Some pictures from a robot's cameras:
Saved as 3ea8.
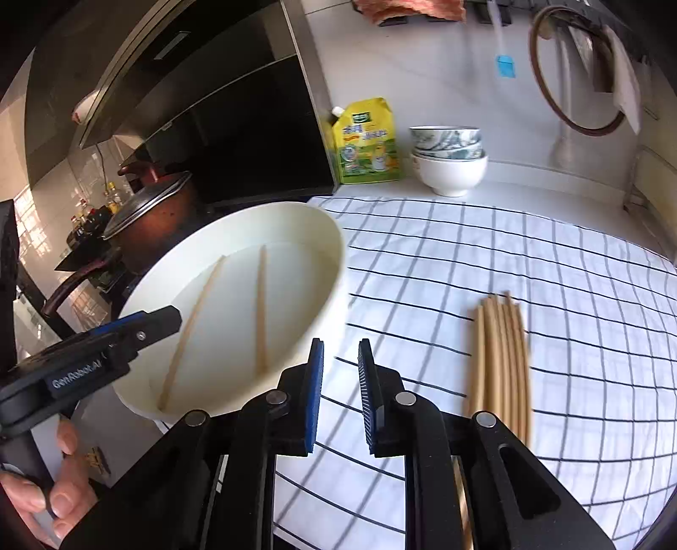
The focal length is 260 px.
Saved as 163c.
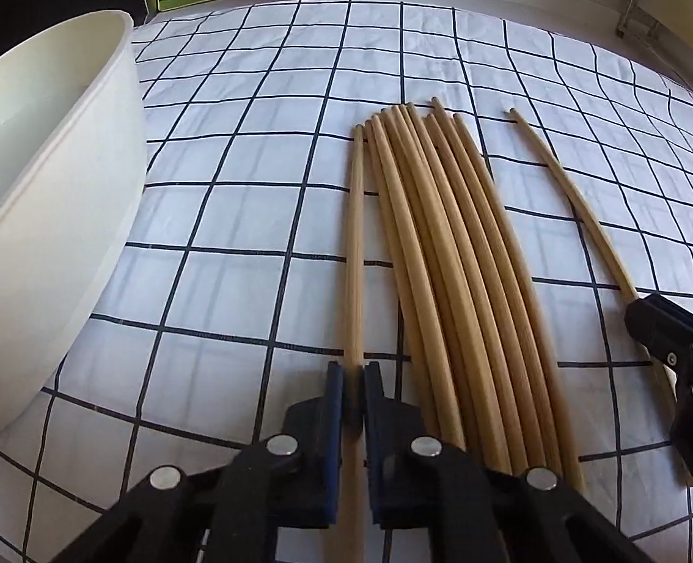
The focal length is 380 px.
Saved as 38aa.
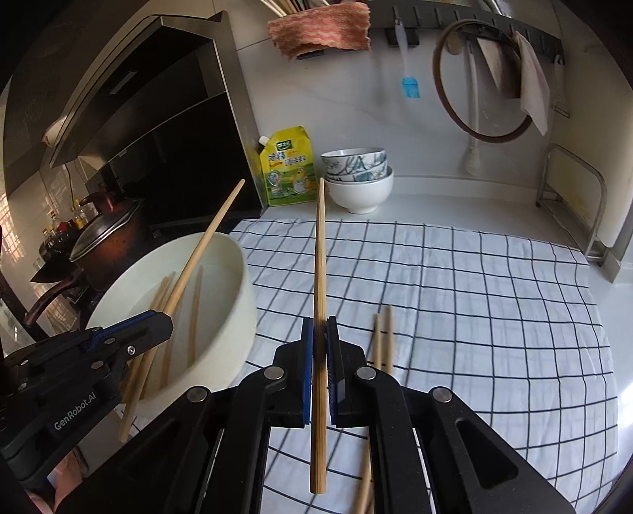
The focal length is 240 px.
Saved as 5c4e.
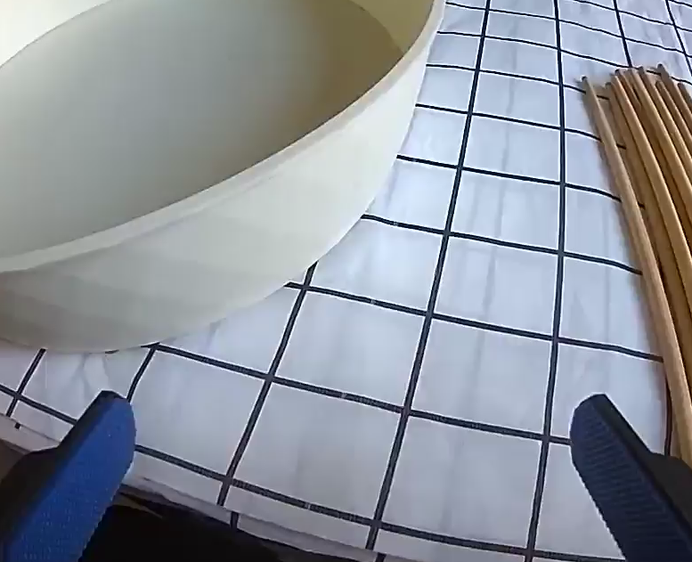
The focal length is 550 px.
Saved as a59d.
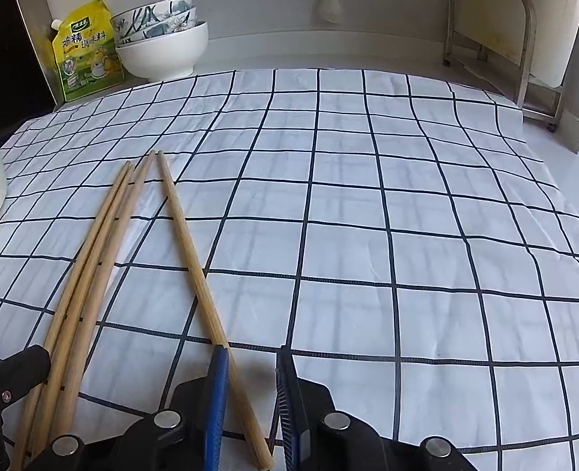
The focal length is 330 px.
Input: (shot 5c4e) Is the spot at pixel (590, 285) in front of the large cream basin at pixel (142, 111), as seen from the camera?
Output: yep
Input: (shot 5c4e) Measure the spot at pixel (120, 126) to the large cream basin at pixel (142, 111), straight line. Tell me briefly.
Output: Roughly 1.3 centimetres in a straight line.
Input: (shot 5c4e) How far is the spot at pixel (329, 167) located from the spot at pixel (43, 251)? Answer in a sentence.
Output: It comes to 7.9 centimetres.
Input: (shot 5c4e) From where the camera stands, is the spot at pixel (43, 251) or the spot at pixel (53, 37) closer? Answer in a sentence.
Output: The spot at pixel (43, 251) is closer.
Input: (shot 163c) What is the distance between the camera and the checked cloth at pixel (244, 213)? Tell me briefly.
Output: Looks like 16.6 centimetres.
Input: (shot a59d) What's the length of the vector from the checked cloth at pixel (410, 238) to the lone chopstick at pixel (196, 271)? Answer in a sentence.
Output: My estimate is 11.7 centimetres.
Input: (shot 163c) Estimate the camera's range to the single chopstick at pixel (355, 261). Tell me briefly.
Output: Estimated at 15.0 centimetres.
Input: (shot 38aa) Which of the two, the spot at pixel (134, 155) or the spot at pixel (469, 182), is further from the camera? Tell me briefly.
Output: The spot at pixel (134, 155), I'd say.
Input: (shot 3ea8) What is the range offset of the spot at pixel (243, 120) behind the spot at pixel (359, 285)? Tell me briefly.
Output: Around 14.2 centimetres deeper.
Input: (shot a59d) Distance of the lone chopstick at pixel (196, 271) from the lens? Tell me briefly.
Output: About 16.1 centimetres.
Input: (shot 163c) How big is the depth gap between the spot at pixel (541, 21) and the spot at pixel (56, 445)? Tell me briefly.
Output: By about 23.1 centimetres.
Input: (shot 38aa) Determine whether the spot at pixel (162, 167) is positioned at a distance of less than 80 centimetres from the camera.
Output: yep
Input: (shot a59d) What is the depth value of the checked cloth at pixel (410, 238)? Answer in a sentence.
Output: The depth is 17.5 centimetres.
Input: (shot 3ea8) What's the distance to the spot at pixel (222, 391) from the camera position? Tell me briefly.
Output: Approximately 20.3 centimetres.
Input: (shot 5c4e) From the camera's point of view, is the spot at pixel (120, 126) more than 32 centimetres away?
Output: nope
